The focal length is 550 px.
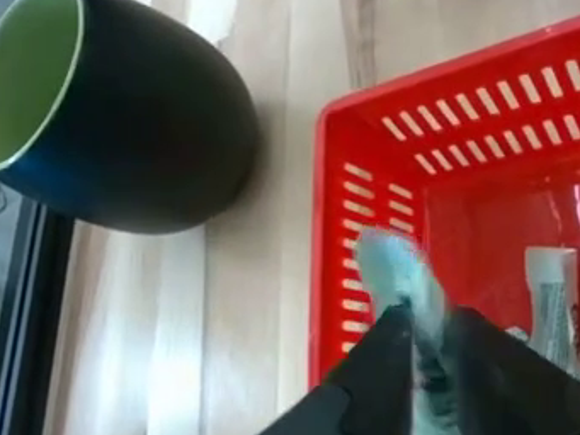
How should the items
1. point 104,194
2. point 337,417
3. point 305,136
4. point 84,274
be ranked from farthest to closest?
point 84,274
point 305,136
point 104,194
point 337,417

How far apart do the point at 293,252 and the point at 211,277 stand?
54 millimetres

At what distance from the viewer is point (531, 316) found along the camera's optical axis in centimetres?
17.8

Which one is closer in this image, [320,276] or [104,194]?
[320,276]

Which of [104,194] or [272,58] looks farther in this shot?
[272,58]

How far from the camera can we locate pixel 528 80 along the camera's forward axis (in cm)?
17.9

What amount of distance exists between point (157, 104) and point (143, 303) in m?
0.133

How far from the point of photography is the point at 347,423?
6.1 centimetres

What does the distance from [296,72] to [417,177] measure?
0.112 m

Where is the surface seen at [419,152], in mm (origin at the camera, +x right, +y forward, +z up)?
(48, 202, 24)

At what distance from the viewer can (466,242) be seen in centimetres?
20.2

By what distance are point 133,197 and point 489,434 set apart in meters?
0.201

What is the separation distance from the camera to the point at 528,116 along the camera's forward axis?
17.4 centimetres

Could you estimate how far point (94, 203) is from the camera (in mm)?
245

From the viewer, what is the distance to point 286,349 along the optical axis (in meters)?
0.248

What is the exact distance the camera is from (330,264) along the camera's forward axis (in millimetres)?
179

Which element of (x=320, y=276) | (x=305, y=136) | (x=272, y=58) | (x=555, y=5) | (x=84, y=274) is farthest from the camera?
(x=84, y=274)

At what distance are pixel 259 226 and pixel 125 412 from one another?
0.125m

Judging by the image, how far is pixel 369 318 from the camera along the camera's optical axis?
0.185 m

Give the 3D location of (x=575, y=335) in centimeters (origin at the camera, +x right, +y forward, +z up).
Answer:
(8.9, 15.9, -3.7)

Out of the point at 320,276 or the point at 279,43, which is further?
the point at 279,43

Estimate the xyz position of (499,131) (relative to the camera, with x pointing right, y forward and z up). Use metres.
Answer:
(0.072, 0.183, 0.030)

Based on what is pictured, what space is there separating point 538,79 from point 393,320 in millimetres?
104
